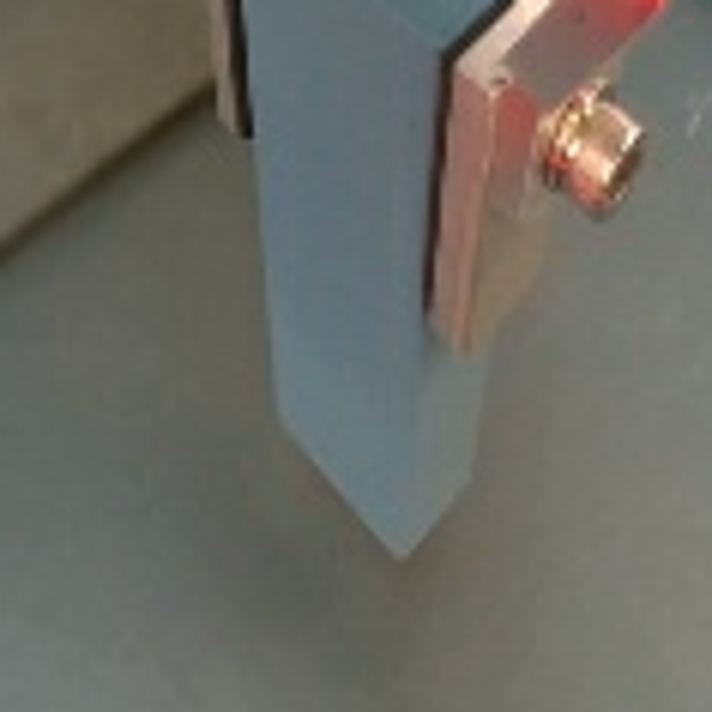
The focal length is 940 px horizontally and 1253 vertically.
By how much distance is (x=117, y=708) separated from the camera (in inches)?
7.91

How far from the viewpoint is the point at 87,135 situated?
0.858 feet

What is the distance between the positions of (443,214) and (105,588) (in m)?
0.124

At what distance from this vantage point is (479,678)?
0.678 feet

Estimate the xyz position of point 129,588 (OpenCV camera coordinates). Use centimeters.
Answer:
(-5.2, 4.0, 21.4)

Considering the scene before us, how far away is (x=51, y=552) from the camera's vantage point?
0.713ft

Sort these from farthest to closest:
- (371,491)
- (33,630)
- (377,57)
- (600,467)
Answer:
1. (600,467)
2. (33,630)
3. (371,491)
4. (377,57)

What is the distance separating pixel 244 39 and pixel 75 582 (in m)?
0.116

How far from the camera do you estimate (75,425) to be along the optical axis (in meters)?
0.234

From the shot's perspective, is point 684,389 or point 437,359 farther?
point 684,389

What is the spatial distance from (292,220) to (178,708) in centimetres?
9.2

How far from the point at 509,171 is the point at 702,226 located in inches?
6.99

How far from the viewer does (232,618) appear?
0.211 metres

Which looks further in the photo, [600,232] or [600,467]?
[600,232]

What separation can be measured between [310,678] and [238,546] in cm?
3.0

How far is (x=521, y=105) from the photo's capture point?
10.6 cm

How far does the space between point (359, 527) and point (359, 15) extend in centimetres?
12.2

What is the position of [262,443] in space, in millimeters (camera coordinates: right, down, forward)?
(-23, 16, 233)

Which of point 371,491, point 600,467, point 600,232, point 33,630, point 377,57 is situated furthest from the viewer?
point 600,232

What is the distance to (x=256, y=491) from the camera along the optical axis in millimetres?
226

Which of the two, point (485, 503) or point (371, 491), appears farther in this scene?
point (485, 503)

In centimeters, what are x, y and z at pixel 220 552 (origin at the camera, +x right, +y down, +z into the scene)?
(-3.2, 3.4, 21.9)

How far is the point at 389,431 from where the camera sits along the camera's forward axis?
165 millimetres
